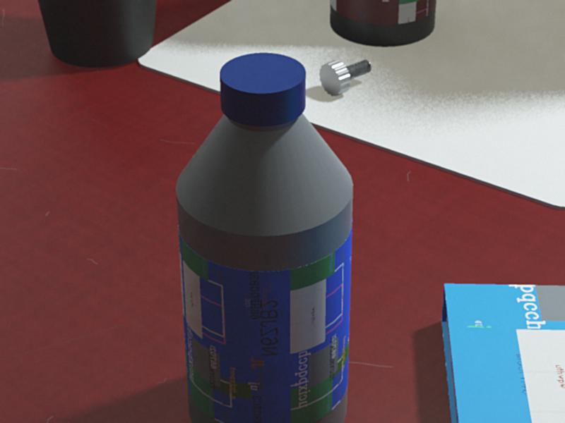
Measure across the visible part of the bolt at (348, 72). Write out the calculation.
Real size ≈ 3.0 cm
Edge pixels: (321, 83), (370, 64)
Apparent size = √((370 − 321)² + (83 − 64)²) = 53 px
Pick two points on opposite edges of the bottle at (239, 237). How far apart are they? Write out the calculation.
Real size ≈ 6.3 cm
Edge pixels: (179, 237), (351, 237)
Apparent size = 351 − 179 = 172 px
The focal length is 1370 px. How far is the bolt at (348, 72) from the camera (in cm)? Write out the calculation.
Depth = focal length × real size / apparent size = 1370 × 3.0 / 53 = 77.5 cm
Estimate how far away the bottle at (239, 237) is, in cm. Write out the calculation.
Depth = focal length × real size / apparent size = 1370 × 6.3 / 172 = 50.2 cm
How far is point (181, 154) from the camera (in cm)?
72.5
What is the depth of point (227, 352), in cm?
50.9
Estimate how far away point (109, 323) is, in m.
0.607
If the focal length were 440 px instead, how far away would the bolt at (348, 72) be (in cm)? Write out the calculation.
Depth = focal length × real size / apparent size = 440 × 3.0 / 53 = 24.9 cm
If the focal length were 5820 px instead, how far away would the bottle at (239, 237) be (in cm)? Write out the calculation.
Depth = focal length × real size / apparent size = 5820 × 6.3 / 172 = 213.2 cm
